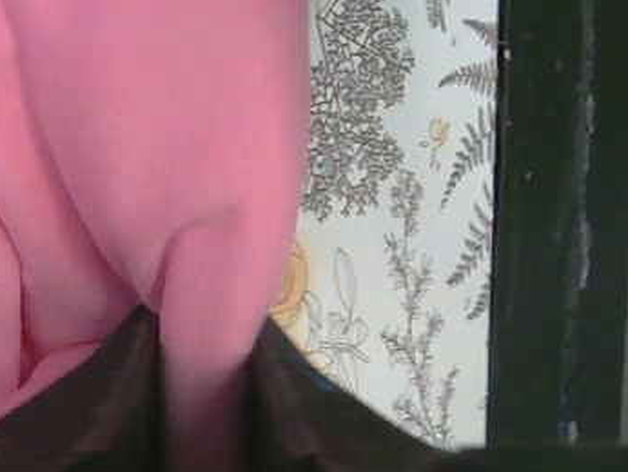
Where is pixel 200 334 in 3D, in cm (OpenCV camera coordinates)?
(-1.9, 1.7, 12.0)

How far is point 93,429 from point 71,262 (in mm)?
61

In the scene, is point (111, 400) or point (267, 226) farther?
point (267, 226)

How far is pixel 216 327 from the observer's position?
0.394 feet

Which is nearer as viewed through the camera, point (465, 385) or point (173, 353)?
point (173, 353)

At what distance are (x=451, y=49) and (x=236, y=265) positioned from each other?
6.79 inches

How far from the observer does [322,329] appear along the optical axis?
0.224 metres

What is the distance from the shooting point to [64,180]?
0.126 m

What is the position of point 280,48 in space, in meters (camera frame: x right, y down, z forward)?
(-0.006, -0.033, 0.125)

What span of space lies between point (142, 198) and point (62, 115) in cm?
2.2

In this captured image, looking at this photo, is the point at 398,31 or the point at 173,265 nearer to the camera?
the point at 173,265

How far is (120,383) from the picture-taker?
3.80 inches

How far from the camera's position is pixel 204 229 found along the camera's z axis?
0.121 m

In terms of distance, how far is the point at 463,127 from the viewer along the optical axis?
273 mm

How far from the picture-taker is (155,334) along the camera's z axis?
0.122 meters

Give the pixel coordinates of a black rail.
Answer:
[550,124]

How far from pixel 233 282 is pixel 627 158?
307mm

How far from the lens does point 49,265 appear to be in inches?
5.36
